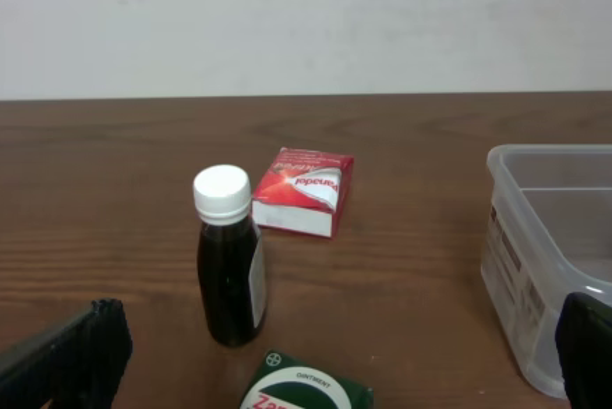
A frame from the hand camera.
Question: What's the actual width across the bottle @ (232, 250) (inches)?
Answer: 1.5 inches.

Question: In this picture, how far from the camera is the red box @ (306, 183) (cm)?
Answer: 37.5 centimeters.

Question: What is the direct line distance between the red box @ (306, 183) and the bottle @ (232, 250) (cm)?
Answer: 13.3 centimeters.

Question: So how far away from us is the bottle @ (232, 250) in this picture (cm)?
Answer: 24.9 centimeters.

